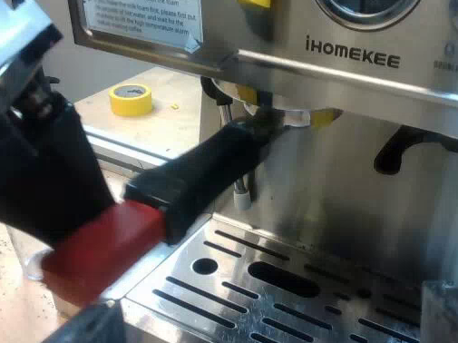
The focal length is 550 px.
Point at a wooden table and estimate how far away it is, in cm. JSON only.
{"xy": [177, 83], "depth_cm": 83.3}
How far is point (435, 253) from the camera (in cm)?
37.7
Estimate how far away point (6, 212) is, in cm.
19.8
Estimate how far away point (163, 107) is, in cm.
75.6
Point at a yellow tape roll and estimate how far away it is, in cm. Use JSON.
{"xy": [130, 98], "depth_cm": 72.3}
